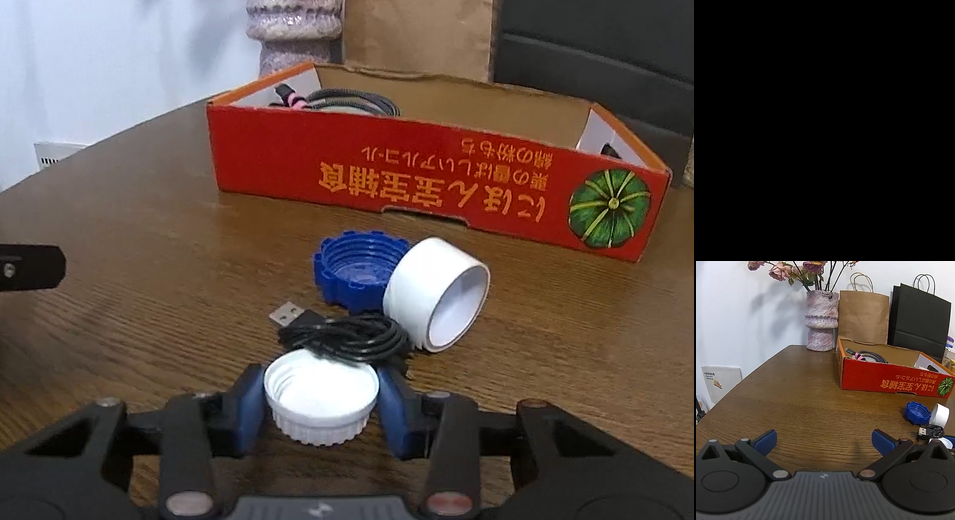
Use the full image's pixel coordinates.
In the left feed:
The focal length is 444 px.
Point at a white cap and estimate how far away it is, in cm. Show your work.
Location: (321, 397)
Edge pixels: (264, 386), (371, 412)
Apparent size = √((371 − 264)² + (412 − 386)²) = 110 px
True size ≈ 3.2 cm
Depth = focal length × true size / apparent size = 444 × 3.2 / 110 = 12.9 cm
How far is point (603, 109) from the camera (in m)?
0.361
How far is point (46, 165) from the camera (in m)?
1.067
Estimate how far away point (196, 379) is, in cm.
17.8
